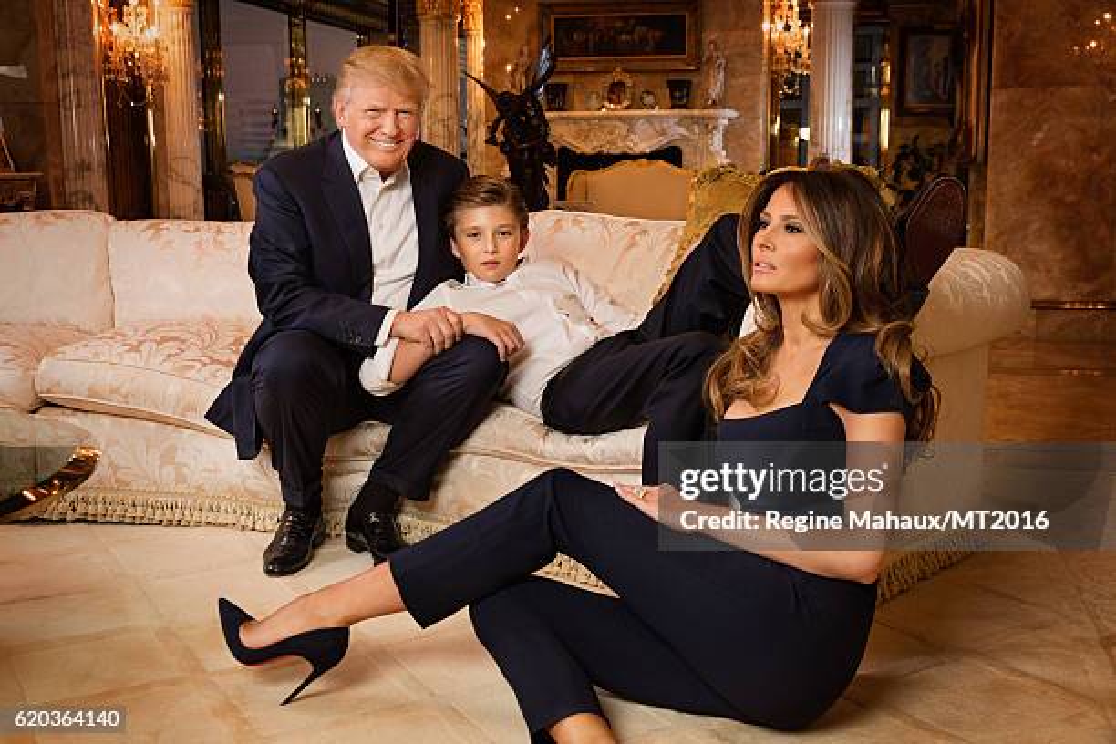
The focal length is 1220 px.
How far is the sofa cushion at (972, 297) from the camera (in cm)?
284.6
